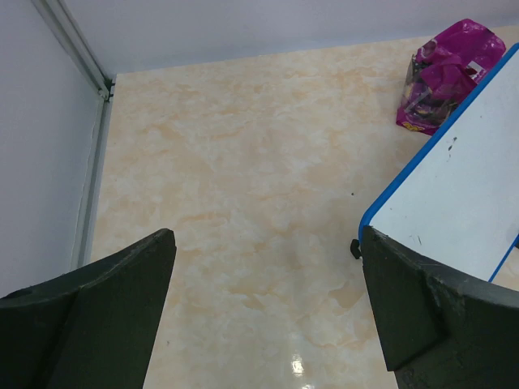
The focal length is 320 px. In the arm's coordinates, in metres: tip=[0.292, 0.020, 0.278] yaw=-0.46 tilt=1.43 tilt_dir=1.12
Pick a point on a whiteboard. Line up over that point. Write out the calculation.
Whiteboard: pixel (449, 207)
Where the gripper would land: (279, 328)
Error right in the picture ≈ 0.166 m
Error up in the picture ≈ 0.084 m
Picture right, in the arm's axes = (cos(yaw), sin(yaw)) = (cos(-0.46), sin(-0.46)) = (0.896, -0.444)
Picture up, in the arm's axes = (-sin(yaw), cos(yaw)) = (0.444, 0.896)
Move = error right × picture right + error up × picture up = 0.166 × (0.896, -0.444) + 0.084 × (0.444, 0.896) = (0.186, 0.002) m
New position = tip + move = (0.292, 0.020) + (0.186, 0.002) = (0.478, 0.022) m
Length of the move = √(0.186² + 0.002²) = 0.186 m
Lined up already (within 0.02 m)? 0.186 ≥ 0.02, so no
